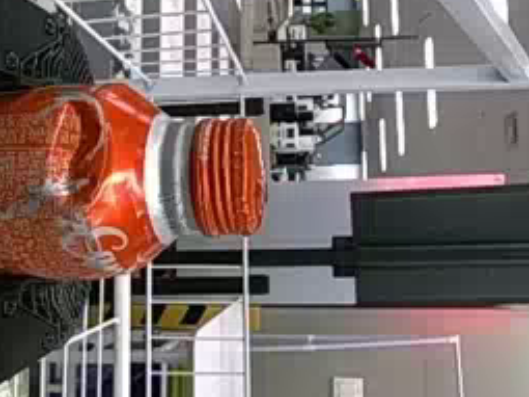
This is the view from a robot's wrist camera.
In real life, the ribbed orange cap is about 3.4cm long.
